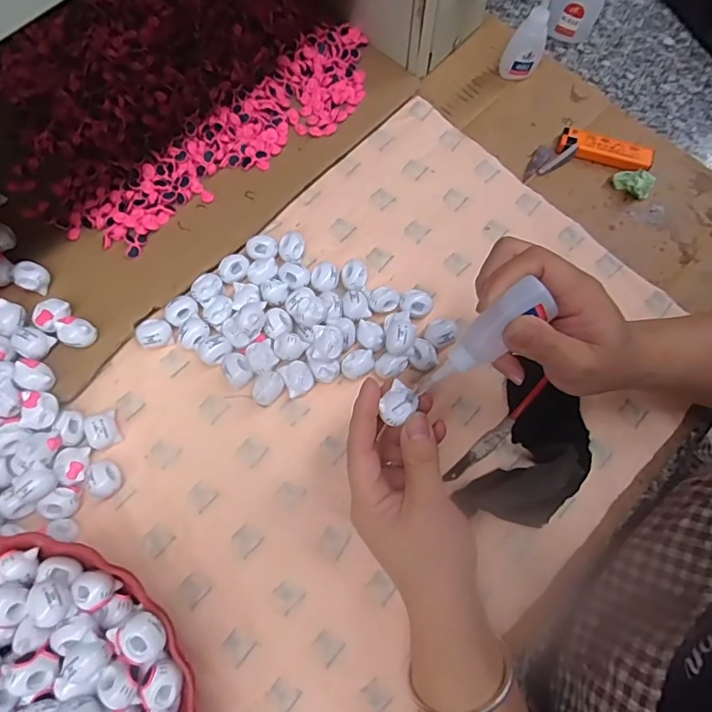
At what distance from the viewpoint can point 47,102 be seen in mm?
427

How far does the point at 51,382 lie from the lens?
1.136 ft

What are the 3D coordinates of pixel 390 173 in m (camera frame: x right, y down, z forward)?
(0.031, -0.161, 0.439)

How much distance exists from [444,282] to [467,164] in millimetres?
117

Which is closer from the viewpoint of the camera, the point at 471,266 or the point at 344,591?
the point at 344,591

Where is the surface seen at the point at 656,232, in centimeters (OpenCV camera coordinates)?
(25.3, -10.4, 42.0)

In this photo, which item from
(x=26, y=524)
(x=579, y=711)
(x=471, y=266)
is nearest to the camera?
(x=579, y=711)

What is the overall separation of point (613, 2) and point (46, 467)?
0.653 metres

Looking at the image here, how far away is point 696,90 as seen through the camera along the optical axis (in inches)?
18.39

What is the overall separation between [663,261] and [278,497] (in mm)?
362

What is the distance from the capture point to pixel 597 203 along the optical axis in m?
0.427

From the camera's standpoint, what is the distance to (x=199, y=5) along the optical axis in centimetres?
45.2

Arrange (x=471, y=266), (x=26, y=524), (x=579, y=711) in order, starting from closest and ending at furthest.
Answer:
(x=579, y=711) → (x=26, y=524) → (x=471, y=266)

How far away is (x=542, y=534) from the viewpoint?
0.345 m

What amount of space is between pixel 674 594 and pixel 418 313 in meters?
0.235

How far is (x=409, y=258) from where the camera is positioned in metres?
0.412

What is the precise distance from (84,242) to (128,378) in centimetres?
11.8

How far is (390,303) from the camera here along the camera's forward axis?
387mm

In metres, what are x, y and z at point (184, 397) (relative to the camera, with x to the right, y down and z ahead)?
(-0.129, 0.031, 0.375)

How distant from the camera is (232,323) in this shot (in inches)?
14.72

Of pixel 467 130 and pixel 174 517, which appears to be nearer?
pixel 174 517

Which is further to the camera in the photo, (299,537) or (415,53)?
(415,53)

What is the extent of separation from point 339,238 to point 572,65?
0.294 metres
